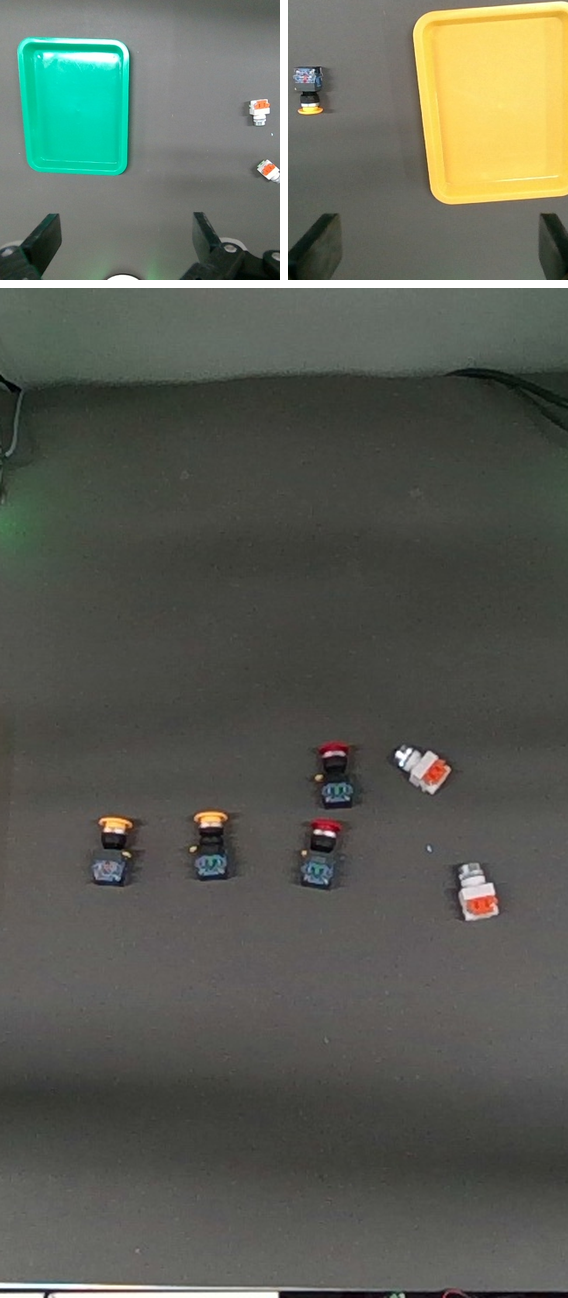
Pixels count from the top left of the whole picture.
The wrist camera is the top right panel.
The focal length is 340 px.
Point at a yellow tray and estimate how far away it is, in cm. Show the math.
Position in the image: (501, 102)
Edges: (496, 6), (510, 199)
Span in the image = sqrt((510 - 496)**2 + (199 - 6)**2) = 194 px
Real span ~ 33.2 cm
Depth = focal length * real span / span in the image = 340 * 33.2 / 194 = 58.2 cm
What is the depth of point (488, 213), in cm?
64.1
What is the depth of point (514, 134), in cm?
59.6
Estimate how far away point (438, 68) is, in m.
0.567
